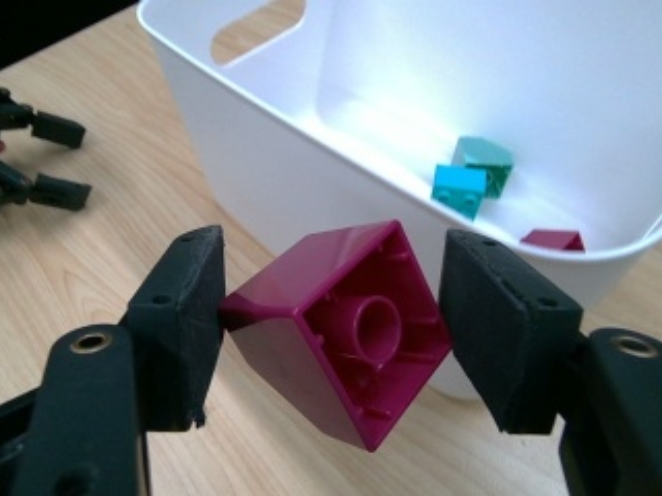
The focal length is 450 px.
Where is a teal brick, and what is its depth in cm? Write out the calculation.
Pixel: (478, 153)
Edges: (454, 154), (508, 177)
Apparent size = √((508 − 454)² + (177 − 154)²) = 59 px
Physical size ≈ 3.7 cm
Distance from the camera = focal length × physical size ÷ apparent size = 450 × 3.7 ÷ 59 = 28.2 cm
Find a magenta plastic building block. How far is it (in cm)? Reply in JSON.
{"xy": [557, 240], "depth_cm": 26.0}
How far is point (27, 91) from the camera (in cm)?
47.4
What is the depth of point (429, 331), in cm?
10.0
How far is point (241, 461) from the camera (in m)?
0.236
